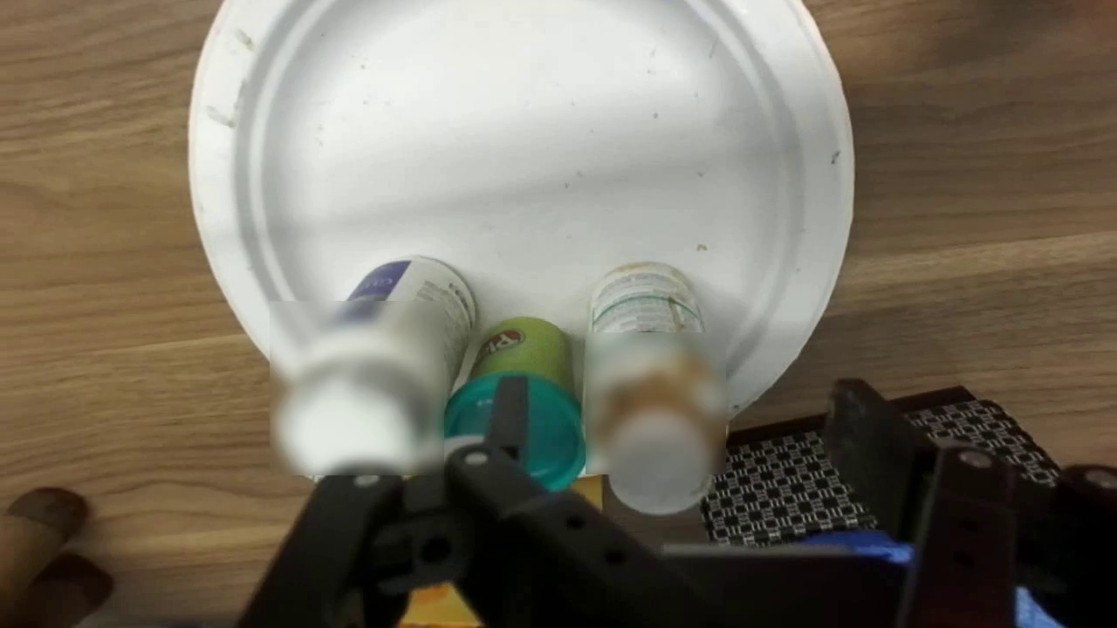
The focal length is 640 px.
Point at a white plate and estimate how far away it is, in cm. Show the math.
Location: (537, 140)
Endpoints: (194, 204), (851, 204)
Apparent size = 851 - 194 = 657 px
True size ≈ 21.4 cm
Depth = focal length * true size / apparent size = 640 * 21.4 / 657 = 20.8 cm
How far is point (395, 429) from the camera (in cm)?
17.3
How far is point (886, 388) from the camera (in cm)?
25.9
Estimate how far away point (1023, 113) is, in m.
0.208
